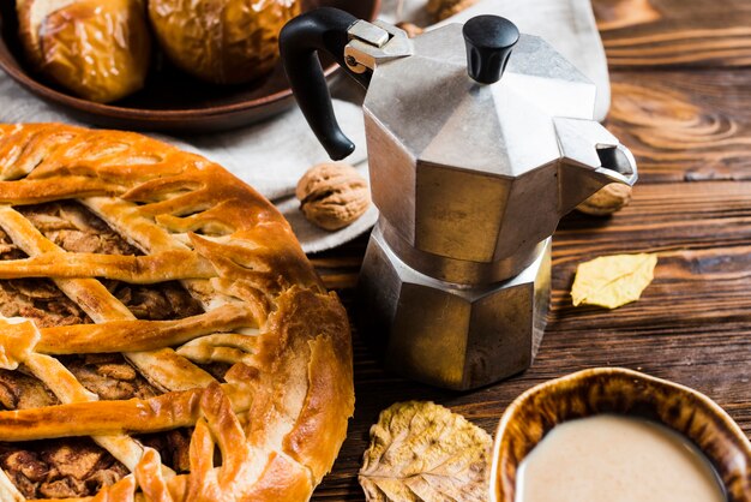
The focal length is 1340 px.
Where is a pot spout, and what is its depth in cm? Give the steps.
Location: (589, 161)
Opposite edges: (586, 198), (590, 120)
Size in the image = sqrt((590 - 586)^2 + (198 - 120)^2) = 78 px
Actual size: about 3.2 cm
Distance from the camera = focal length * actual size / size in the image = 1340 * 3.2 / 78 = 55.0 cm
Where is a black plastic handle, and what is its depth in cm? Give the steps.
Location: (312, 73)
Opposite edges: (311, 11), (331, 157)
Size in the image = sqrt((331 - 311)^2 + (157 - 11)^2) = 147 px
Actual size: about 6.6 cm
Distance from the camera = focal length * actual size / size in the image = 1340 * 6.6 / 147 = 60.2 cm
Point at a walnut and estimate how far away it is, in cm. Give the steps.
Location: (332, 195)
Opposite edges: (296, 192), (370, 197)
Size in the image = sqrt((370 - 296)^2 + (197 - 192)^2) = 74 px
Actual size: about 3.9 cm
Distance from the camera = focal length * actual size / size in the image = 1340 * 3.9 / 74 = 70.6 cm
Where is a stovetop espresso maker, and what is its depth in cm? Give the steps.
Location: (457, 181)
Opposite edges: (432, 30), (493, 380)
Size in the image = sqrt((493 - 432)^2 + (380 - 30)^2) = 355 px
Actual size: about 15.0 cm
Distance from the camera = focal length * actual size / size in the image = 1340 * 15.0 / 355 = 56.6 cm
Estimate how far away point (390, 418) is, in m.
0.64
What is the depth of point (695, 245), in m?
0.72
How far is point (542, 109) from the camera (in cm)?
55.4
